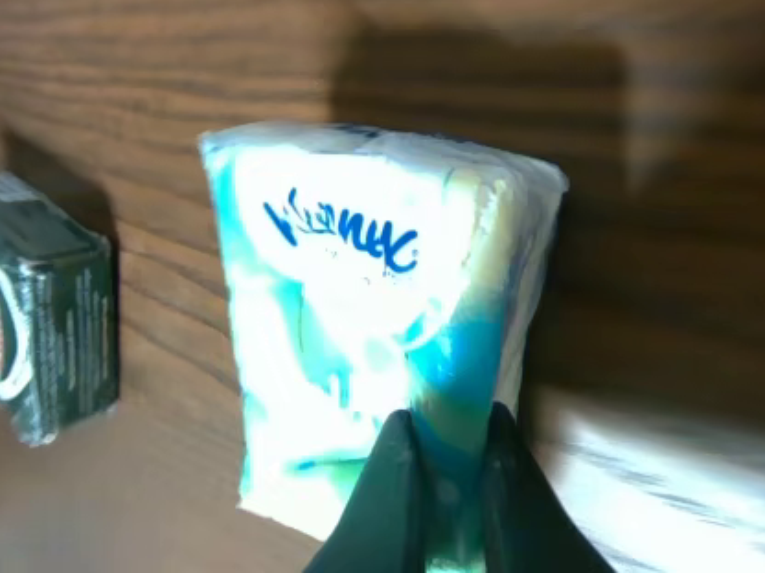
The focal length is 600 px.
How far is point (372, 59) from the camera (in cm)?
10.7
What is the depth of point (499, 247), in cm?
7.6
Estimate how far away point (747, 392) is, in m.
0.085
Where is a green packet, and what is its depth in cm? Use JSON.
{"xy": [26, 261], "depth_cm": 15.6}
